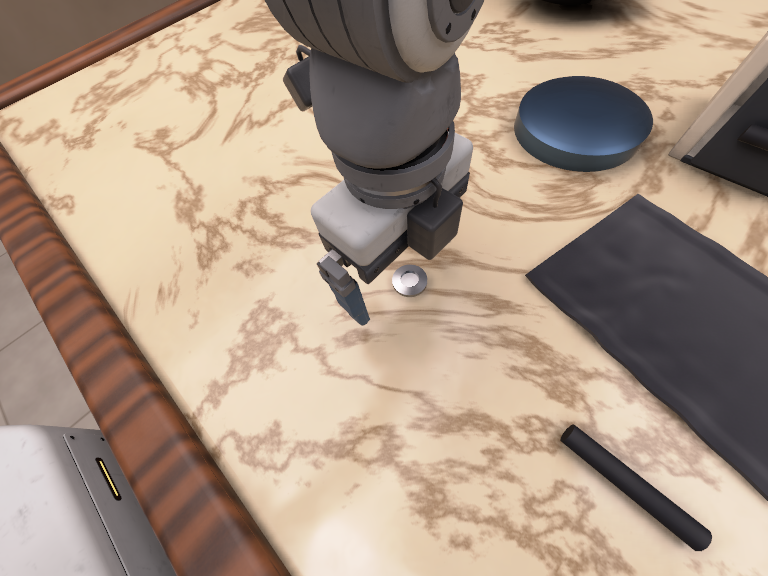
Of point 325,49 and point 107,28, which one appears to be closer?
point 325,49

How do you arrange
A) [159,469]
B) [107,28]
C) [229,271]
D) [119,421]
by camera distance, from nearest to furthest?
1. [159,469]
2. [119,421]
3. [229,271]
4. [107,28]

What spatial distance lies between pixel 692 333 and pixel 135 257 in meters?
0.608

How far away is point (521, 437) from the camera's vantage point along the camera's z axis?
0.890ft

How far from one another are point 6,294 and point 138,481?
175.8 cm

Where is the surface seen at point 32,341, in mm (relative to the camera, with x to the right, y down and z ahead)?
(-1353, 206, 1231)

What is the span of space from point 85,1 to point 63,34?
0.267 meters

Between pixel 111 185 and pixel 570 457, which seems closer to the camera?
pixel 570 457

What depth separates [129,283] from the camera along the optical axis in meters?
0.381

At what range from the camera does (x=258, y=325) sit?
0.341 metres

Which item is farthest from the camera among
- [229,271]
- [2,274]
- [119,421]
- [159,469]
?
[2,274]

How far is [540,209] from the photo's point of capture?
0.380 m

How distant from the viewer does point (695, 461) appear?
0.253 meters

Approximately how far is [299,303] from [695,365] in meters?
0.377

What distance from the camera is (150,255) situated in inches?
15.66

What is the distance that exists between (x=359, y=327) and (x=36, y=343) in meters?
1.593

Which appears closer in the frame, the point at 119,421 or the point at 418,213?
the point at 418,213

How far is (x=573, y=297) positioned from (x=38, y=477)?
0.498 metres

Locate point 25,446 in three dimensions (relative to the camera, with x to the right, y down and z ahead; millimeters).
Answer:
(-307, 136, 274)

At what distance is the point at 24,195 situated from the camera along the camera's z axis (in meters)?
0.454

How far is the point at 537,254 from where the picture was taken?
35.2cm

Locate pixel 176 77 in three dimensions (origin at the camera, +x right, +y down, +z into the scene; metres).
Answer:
(-0.381, -0.387, 0.587)

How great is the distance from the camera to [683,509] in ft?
0.789
